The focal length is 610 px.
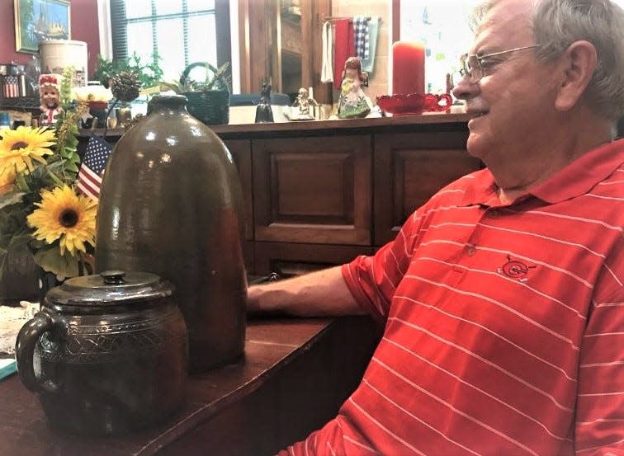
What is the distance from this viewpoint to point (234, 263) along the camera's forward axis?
872mm

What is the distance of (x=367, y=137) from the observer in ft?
4.85

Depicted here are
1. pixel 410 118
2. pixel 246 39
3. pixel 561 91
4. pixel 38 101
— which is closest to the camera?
pixel 561 91

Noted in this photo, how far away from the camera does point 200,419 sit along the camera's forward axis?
0.71 meters

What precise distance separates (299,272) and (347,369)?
0.93 ft

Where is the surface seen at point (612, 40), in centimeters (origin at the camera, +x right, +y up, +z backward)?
(47, 29, -95)

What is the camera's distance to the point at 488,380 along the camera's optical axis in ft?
2.72

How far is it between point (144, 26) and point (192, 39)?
1.44 feet

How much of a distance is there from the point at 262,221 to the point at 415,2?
6.42 feet

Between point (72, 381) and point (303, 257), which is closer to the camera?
point (72, 381)

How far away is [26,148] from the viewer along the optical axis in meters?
1.05

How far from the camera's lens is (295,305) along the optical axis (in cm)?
115

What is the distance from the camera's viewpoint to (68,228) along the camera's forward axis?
989 millimetres

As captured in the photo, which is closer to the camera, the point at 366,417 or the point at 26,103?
the point at 366,417

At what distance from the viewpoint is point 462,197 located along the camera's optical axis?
1.08 meters

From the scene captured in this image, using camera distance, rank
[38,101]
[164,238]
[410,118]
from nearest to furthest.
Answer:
[164,238], [410,118], [38,101]

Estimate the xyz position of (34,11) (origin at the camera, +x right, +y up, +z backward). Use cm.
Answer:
(-158, 124, -346)

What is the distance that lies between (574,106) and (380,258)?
1.42 feet

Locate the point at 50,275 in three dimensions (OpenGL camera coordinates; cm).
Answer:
(-44, -8, -102)

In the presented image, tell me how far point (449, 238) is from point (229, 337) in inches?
15.7

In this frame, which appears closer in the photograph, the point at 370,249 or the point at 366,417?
the point at 366,417

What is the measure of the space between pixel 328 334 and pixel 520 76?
21.6 inches

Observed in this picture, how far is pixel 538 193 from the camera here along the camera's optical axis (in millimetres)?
917
